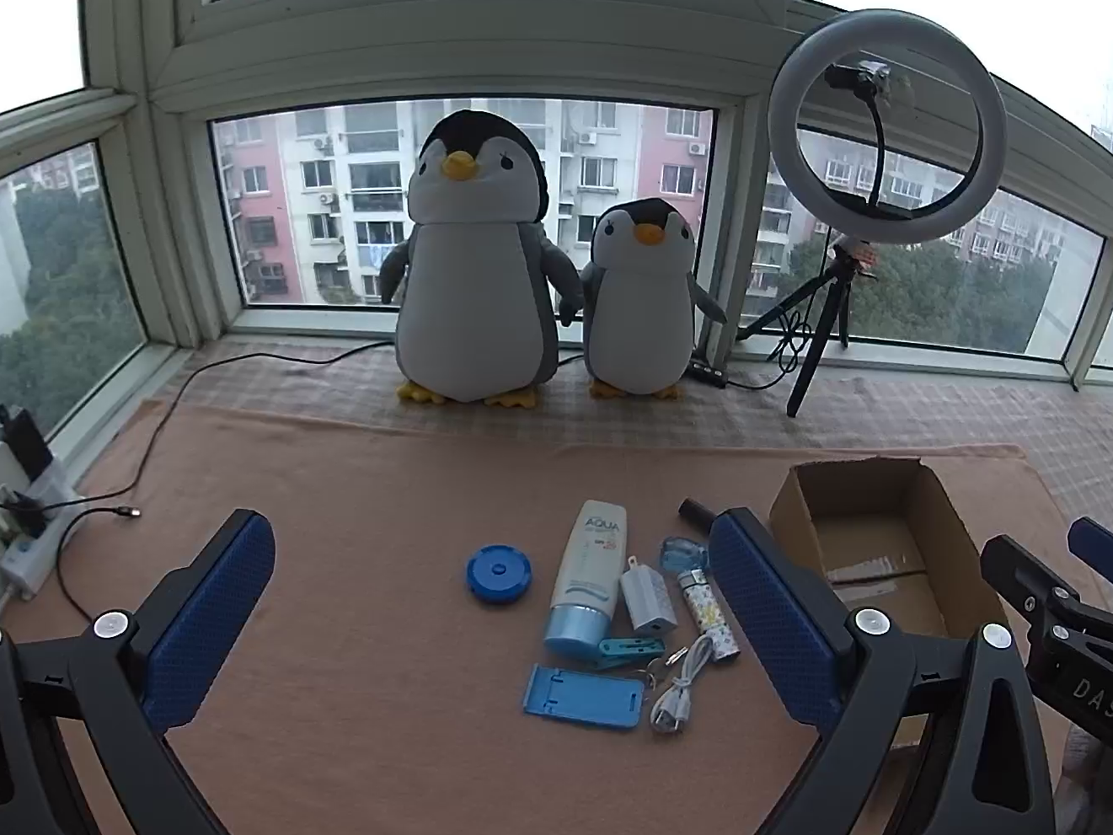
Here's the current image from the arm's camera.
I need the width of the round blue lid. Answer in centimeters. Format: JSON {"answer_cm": 5}
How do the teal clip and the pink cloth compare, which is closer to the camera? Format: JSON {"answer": "pink cloth"}
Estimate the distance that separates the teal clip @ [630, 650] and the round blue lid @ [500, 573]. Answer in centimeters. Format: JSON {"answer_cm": 11}
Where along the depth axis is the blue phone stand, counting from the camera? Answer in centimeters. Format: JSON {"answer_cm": 29}
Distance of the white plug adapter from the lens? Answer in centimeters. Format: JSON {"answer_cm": 32}
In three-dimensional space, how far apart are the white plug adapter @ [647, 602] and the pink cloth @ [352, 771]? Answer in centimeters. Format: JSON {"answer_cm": 23}
